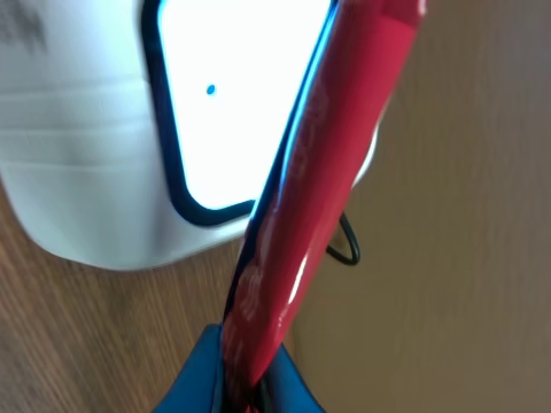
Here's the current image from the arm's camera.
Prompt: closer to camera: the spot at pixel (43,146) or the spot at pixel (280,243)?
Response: the spot at pixel (280,243)

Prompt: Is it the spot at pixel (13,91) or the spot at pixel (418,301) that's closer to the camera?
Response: the spot at pixel (13,91)

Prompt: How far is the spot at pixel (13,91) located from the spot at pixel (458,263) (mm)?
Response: roughly 227 millimetres

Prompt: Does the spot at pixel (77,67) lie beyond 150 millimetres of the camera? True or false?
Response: false

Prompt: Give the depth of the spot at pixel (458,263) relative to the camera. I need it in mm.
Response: roughly 224 millimetres

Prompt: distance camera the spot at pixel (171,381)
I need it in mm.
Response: roughly 215 millimetres

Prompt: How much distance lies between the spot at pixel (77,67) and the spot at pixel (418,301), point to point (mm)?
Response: roughly 239 millimetres

